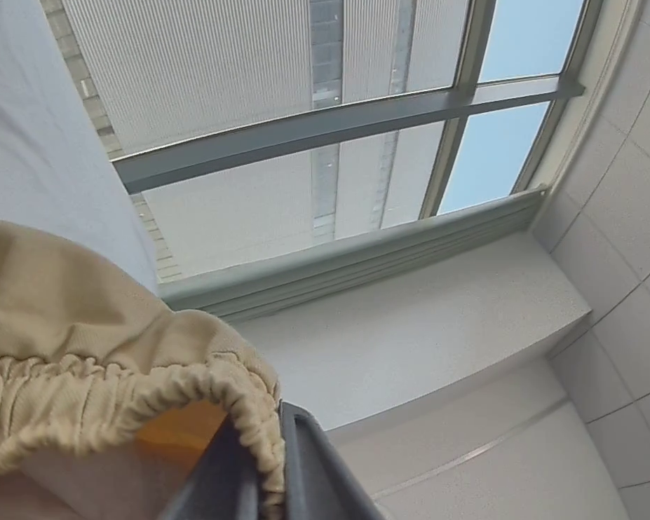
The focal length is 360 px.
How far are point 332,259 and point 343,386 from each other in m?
0.693

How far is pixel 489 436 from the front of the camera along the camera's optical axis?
238.0cm

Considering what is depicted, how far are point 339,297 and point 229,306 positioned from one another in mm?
696

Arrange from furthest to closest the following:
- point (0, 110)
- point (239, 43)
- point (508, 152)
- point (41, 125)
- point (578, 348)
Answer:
point (578, 348)
point (508, 152)
point (239, 43)
point (41, 125)
point (0, 110)

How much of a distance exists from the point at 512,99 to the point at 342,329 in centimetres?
156.4

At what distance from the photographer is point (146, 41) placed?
0.968 metres

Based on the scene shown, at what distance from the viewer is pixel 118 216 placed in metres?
1.078

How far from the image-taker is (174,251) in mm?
1648

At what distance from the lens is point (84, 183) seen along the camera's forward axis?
0.836 m

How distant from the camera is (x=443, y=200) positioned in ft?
7.149

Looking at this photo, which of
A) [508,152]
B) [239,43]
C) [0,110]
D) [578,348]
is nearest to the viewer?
[0,110]

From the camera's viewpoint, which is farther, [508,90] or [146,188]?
[508,90]

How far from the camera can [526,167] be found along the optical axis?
2.274 metres

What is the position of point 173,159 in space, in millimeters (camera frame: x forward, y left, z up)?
(1311, 596, 397)

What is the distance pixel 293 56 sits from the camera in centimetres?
123.6

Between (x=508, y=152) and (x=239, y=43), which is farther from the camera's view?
(x=508, y=152)

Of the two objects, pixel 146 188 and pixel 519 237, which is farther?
pixel 519 237

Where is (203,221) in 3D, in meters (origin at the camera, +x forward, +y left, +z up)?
(1.580, 0.552, 0.171)

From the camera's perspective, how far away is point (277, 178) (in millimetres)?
1552

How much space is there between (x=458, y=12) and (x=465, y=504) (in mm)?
2801

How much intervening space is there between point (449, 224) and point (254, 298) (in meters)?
1.245

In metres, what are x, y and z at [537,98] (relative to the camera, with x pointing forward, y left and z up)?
(1.761, -1.203, 0.846)

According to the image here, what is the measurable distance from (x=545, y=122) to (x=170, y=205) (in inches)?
86.81
